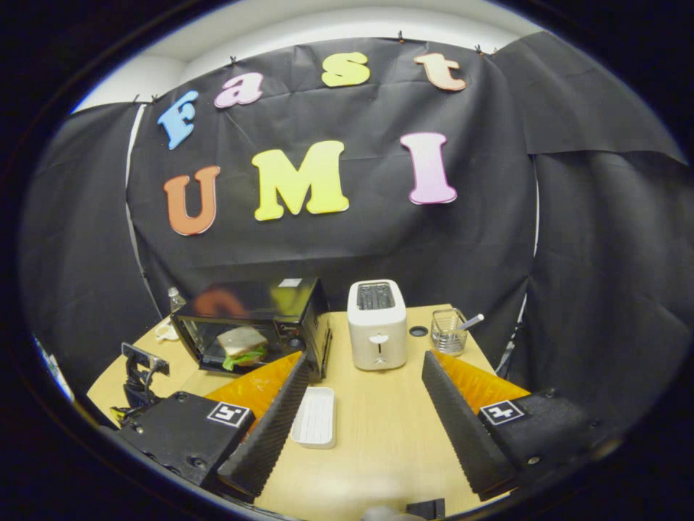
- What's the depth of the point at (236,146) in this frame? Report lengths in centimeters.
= 74.1
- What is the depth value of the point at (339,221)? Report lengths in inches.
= 30.8
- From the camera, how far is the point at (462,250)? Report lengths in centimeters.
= 74.9
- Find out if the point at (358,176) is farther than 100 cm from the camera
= no
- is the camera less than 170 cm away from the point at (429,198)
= yes
